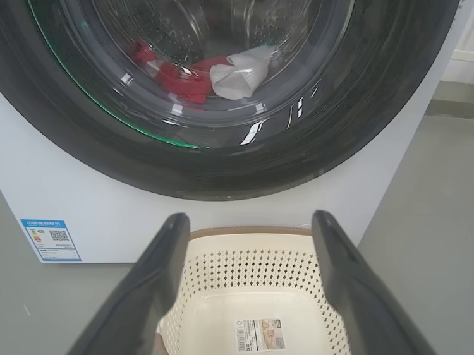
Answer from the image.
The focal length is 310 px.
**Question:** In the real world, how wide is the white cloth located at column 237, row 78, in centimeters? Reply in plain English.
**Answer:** Edge to edge, the white cloth located at column 237, row 78 spans 8.8 centimeters.

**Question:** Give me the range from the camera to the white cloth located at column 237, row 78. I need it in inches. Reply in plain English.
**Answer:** The range from the camera to the white cloth located at column 237, row 78 is 18.1 inches.

